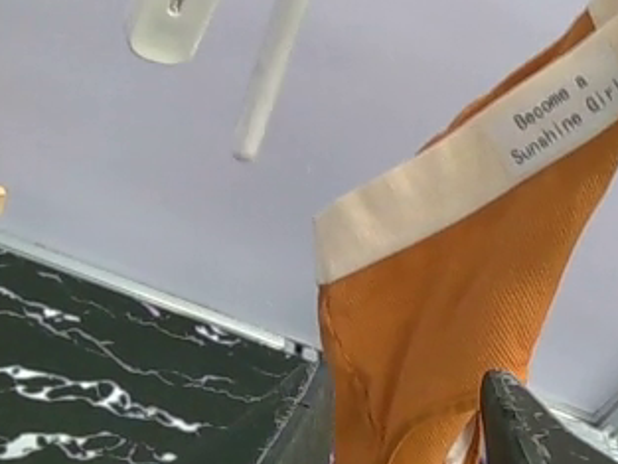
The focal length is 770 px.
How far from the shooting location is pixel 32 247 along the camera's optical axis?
0.675 m

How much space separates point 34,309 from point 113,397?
9.8cm

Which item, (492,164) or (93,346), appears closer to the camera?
(492,164)

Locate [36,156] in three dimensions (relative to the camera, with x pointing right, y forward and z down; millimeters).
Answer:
(-218, 664, -59)

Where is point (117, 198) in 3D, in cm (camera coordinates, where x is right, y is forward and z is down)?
(-16.0, 68.4, -2.7)

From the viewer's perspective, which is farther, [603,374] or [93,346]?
[603,374]

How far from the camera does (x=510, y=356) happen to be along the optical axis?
180 mm

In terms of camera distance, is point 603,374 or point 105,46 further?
point 603,374

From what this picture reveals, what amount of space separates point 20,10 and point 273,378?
0.345 metres

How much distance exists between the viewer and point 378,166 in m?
0.664

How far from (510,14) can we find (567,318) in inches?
13.11

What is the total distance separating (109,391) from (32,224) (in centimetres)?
18.3

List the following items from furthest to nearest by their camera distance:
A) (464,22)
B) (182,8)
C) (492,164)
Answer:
(464,22), (492,164), (182,8)

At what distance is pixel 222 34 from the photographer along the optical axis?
613 mm

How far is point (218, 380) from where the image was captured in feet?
2.121

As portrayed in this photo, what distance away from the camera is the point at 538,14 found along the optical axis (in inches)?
23.44

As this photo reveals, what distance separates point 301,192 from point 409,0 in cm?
18.4

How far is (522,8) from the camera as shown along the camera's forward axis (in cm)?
59.4

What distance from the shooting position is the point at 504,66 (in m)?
0.617

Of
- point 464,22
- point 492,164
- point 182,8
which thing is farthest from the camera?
point 464,22

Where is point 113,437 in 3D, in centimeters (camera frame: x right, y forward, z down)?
(-13.8, 56.1, 14.7)

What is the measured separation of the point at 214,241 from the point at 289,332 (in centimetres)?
11.9

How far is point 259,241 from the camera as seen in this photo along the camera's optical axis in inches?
27.71
